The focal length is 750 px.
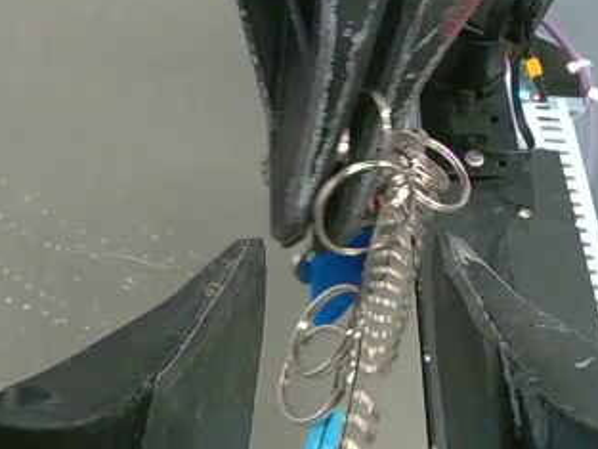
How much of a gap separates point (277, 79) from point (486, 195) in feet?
1.186

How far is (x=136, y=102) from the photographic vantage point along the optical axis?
0.542 m

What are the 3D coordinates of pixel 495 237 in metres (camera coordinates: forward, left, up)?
(0.494, -0.131, -0.008)

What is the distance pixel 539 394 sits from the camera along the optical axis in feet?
0.241

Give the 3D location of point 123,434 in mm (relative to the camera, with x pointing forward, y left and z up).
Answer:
(62, 14, -17)

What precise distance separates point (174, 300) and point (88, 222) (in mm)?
397

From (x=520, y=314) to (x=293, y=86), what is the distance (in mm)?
79

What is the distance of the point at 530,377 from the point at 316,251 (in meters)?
0.085

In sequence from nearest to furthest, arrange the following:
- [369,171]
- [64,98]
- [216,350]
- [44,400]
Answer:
[44,400]
[216,350]
[369,171]
[64,98]

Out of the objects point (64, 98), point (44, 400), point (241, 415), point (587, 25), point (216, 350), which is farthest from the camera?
point (587, 25)

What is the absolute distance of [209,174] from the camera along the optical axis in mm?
513

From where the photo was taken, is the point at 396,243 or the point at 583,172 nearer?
the point at 396,243

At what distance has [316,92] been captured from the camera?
0.144 metres

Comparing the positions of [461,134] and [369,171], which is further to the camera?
[461,134]

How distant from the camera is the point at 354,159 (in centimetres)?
15.2

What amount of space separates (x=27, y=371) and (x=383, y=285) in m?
0.339

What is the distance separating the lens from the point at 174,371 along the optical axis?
0.084 m

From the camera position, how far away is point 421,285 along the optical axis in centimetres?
47.2

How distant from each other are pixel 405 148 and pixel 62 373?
0.089 metres

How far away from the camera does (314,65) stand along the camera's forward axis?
0.146 meters

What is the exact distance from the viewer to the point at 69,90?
54.4 centimetres

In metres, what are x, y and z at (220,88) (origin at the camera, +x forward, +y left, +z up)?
(0.553, 0.058, 0.101)

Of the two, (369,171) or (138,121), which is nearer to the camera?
(369,171)
